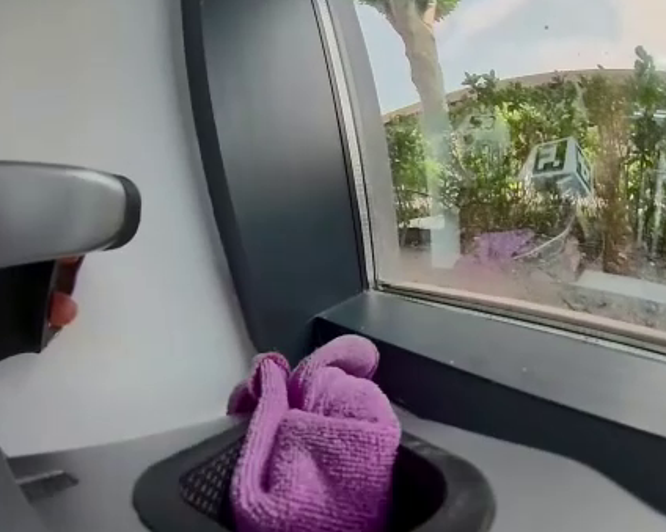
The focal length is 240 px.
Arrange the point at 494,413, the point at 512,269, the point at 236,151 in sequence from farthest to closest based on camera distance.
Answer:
the point at 512,269, the point at 236,151, the point at 494,413

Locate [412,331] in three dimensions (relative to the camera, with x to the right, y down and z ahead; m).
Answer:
(0.055, 0.045, 0.155)

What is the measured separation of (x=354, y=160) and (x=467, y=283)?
145mm

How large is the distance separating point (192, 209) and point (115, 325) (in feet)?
0.33

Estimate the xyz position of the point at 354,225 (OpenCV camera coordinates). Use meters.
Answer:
(0.019, -0.037, 0.211)

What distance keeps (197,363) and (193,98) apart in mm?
206

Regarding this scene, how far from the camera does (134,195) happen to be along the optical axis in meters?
0.06

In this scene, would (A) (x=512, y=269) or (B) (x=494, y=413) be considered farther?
(A) (x=512, y=269)

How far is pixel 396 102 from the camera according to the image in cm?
19.4

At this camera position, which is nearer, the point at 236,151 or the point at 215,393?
the point at 236,151

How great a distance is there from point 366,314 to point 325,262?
0.05 m

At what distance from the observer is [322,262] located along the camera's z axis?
190 mm

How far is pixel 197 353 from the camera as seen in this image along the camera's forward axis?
165mm

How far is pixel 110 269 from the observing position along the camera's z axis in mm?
123

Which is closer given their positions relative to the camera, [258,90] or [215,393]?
[258,90]

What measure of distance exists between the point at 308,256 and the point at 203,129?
120 mm

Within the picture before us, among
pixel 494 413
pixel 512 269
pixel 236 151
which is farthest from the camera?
pixel 512 269

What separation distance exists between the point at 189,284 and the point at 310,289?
0.09m

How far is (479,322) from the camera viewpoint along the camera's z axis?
151 mm

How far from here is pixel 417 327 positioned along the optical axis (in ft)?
0.53

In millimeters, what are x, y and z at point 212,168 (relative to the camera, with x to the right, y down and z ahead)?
(-81, -68, 146)

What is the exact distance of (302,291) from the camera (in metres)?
0.18

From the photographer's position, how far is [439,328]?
6.02 inches
